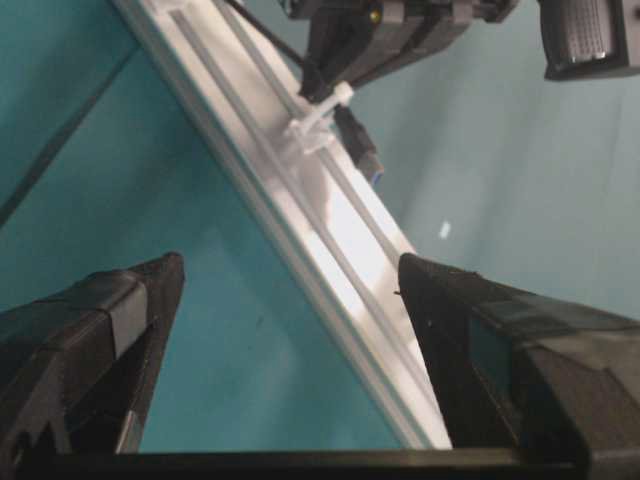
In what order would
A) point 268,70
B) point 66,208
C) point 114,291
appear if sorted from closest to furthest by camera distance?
point 114,291 < point 66,208 < point 268,70

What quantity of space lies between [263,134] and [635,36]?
18.8 centimetres

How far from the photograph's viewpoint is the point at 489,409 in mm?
120

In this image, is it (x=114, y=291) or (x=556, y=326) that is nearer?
(x=556, y=326)

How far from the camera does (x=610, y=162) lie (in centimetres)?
48.4

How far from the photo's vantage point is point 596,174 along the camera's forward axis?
0.473 meters

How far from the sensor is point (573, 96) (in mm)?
498

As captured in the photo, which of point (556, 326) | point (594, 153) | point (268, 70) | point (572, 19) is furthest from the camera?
point (594, 153)

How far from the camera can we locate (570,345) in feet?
0.287

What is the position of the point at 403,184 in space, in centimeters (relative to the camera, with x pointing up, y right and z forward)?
(3.3, 6.1, 40.5)

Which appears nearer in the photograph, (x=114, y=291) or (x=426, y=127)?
(x=114, y=291)

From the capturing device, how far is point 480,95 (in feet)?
1.514

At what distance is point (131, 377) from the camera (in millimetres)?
131

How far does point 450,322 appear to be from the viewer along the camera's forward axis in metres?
0.124

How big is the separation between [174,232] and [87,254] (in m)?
0.046

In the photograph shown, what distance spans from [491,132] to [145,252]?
260mm

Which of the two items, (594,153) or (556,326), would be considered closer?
(556,326)

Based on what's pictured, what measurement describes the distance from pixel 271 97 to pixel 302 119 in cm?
2.6

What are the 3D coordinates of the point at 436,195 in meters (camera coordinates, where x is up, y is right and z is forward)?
(0.027, 0.083, 0.411)

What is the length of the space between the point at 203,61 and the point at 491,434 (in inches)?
11.20

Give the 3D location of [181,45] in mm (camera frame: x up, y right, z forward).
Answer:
(105, -69, 349)

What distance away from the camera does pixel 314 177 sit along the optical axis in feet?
1.151

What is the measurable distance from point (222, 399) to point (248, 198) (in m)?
0.110
